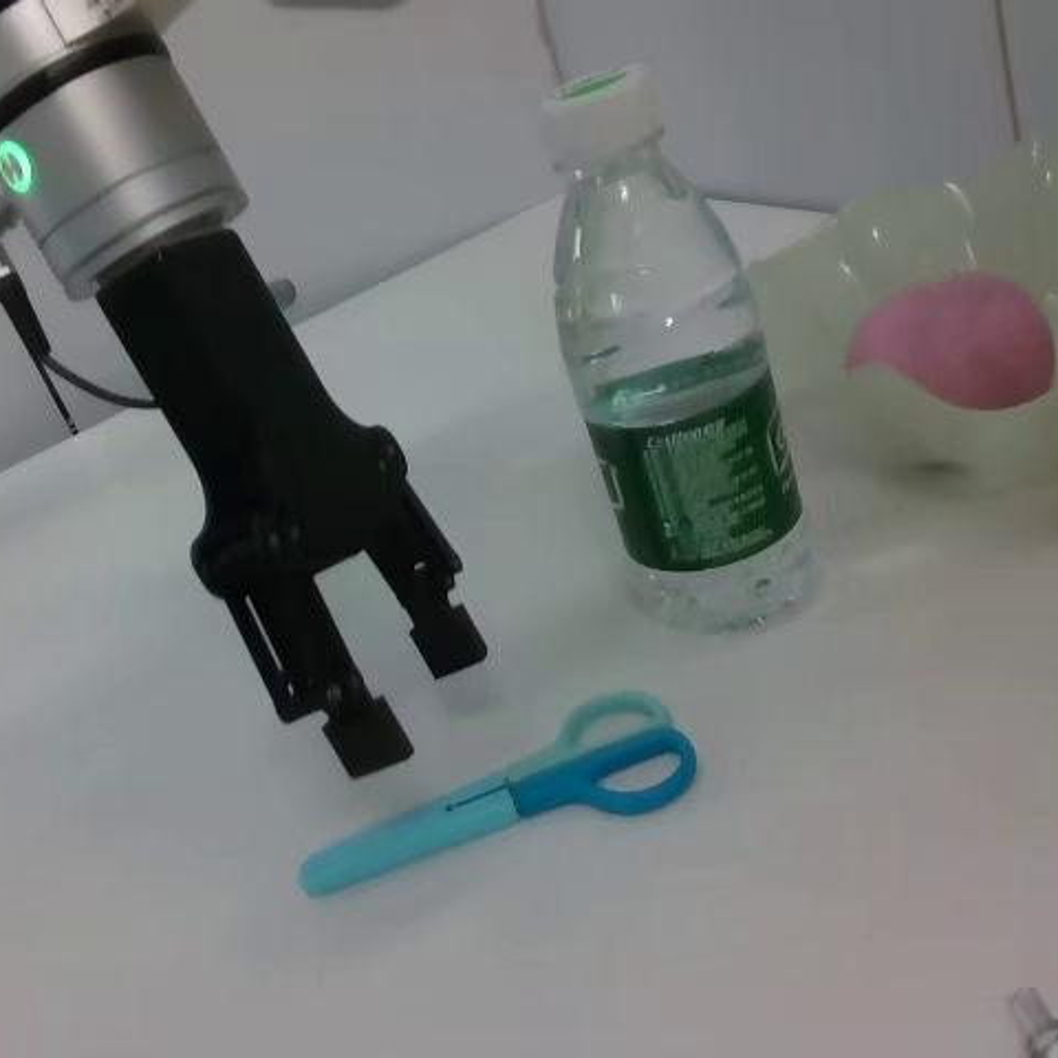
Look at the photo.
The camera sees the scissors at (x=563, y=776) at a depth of 40 centimetres.
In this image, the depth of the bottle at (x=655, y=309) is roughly 39 centimetres.
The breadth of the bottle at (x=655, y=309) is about 6 centimetres.
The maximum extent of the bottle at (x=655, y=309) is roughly 18 centimetres.
